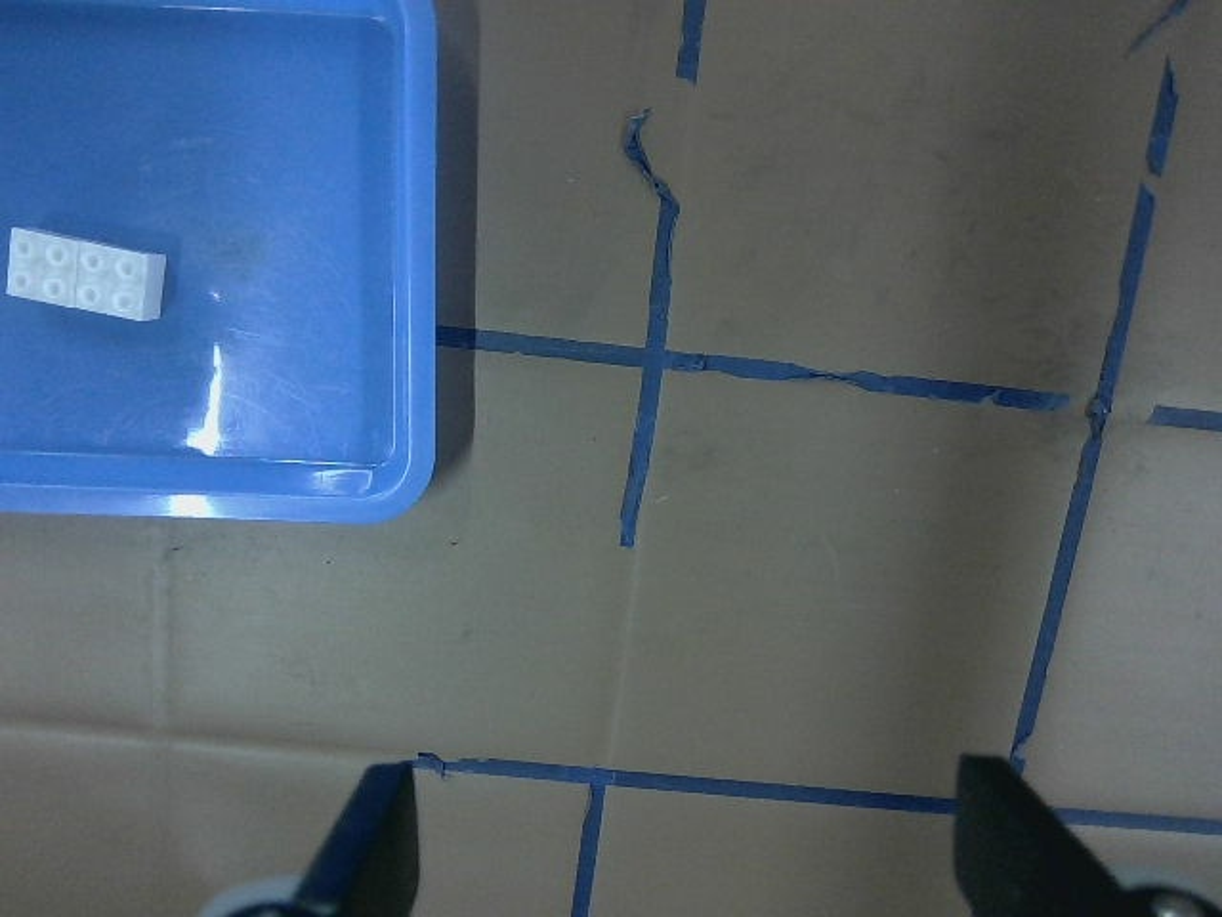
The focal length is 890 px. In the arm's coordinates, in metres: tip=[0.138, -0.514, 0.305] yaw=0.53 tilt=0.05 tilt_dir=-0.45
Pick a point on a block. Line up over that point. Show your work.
Block: at (52, 268)
Spot straight below the gripper: (622, 478)
Error right in the picture ≈ -0.269 m
Error up in the picture ≈ 0.112 m
Picture right, in the arm's axes = (cos(yaw), sin(yaw)) = (cos(0.53), sin(0.53)) = (0.863, 0.506)
Picture up, in the arm's axes = (-sin(yaw), cos(yaw)) = (-0.506, 0.863)
Move = error right × picture right + error up × picture up = -0.269 × (0.863, 0.506) + 0.112 × (-0.506, 0.863) = (-0.289, -0.039) m
New position = tip + move = (0.138, -0.514) + (-0.289, -0.039) = (-0.151, -0.553) m
Distance to move = √((-0.289)² + (-0.039)²) = 0.292 m
Lined up before the move (within 0.02 m)? 0.292 ≥ 0.02, so no
